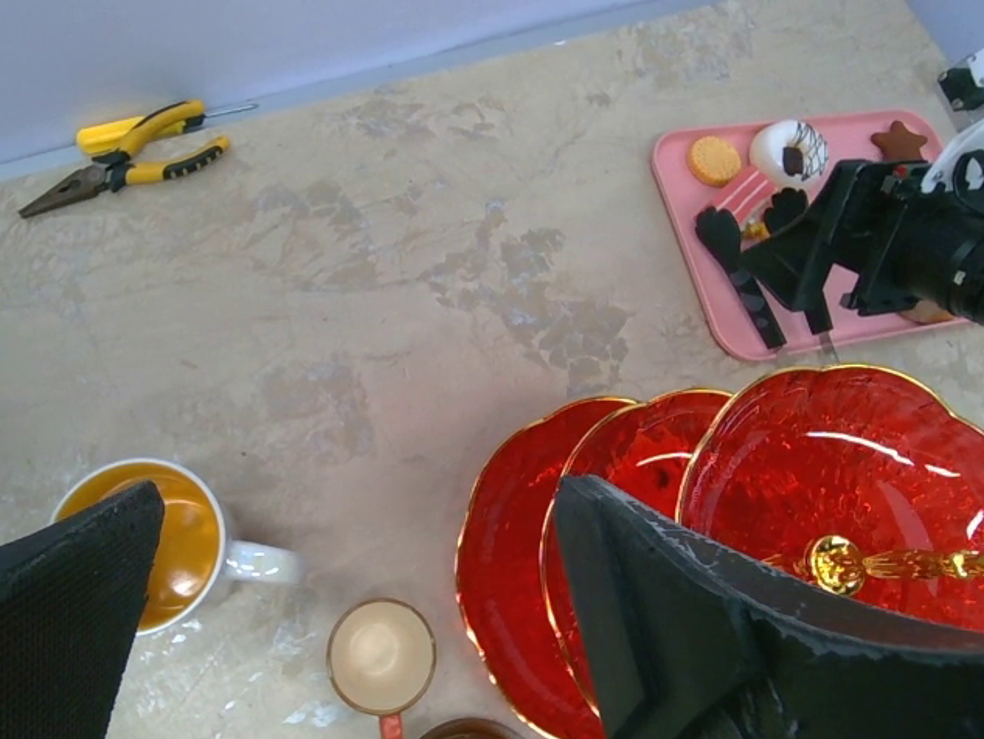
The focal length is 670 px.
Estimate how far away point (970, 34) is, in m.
0.697
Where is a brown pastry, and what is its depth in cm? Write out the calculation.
Position in the image: (899, 143)
Endpoints: (871, 141), (927, 141)
Size in the image = 927 - 871 = 56 px
Physical size ≈ 5.6 cm
Depth = focal length * physical size / size in the image = 670 * 5.6 / 56 = 67.0 cm
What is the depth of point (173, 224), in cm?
51.1
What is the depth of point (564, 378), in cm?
52.0
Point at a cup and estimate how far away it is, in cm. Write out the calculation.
Position in the image: (382, 640)
Endpoints: (330, 644), (425, 688)
Size in the image = sqrt((425 - 330)^2 + (688 - 644)^2) = 105 px
Physical size ≈ 6.3 cm
Depth = focal length * physical size / size in the image = 670 * 6.3 / 105 = 40.2 cm
